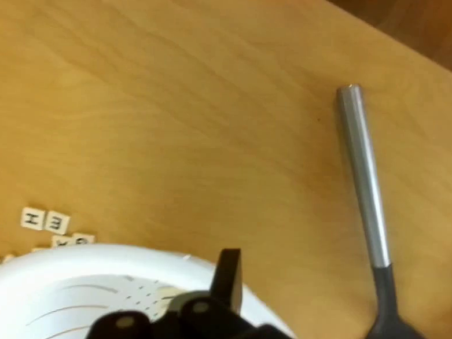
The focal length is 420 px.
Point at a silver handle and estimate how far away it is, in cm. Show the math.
Pixel: (356, 133)
Opposite edges: (346, 85), (382, 267)
Size in the image = sqrt((382 - 346)**2 + (267 - 85)**2) = 186 px
Real size ~ 16.3 cm
Distance from the camera = focal length * real size / size in the image = 420 * 16.3 / 186 = 36.8 cm
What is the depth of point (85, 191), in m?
0.394
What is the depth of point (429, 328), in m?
0.409
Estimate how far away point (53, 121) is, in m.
0.380
